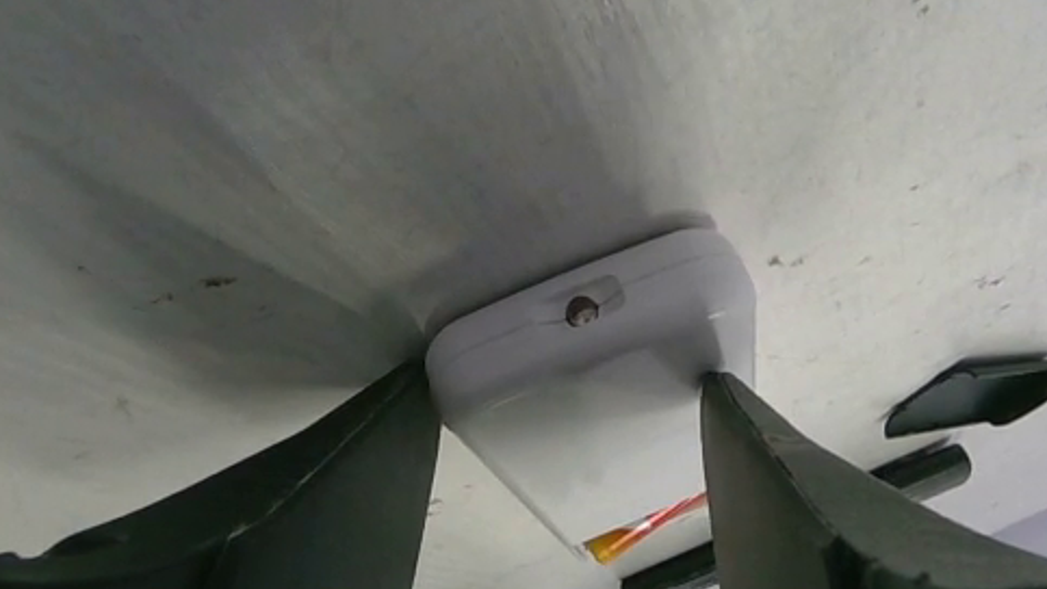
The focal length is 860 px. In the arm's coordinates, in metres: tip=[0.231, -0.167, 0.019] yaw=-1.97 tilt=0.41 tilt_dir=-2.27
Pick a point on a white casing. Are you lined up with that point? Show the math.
White casing: pixel (582, 414)
Spot straight below the gripper: (565, 382)
Error right in the picture ≈ 0.001 m
Error up in the picture ≈ 0.000 m
Picture right, in the arm's axes = (cos(yaw), sin(yaw)) = (cos(-1.97), sin(-1.97)) = (-0.389, -0.921)
Picture up, in the arm's axes = (-sin(yaw), cos(yaw)) = (0.921, -0.389)
Move = error right × picture right + error up × picture up = 0.001 × (-0.389, -0.921) + 0.000 × (0.921, -0.389) = (0.000, -0.001) m
Goal = tip + move = (0.231, -0.167) + (0.000, -0.001) = (0.231, -0.168) m
Length of the move = √(0.000² + (-0.001)²) = 0.001 m
Lined up (within 0.02 m)? 0.001 < 0.02, so yes
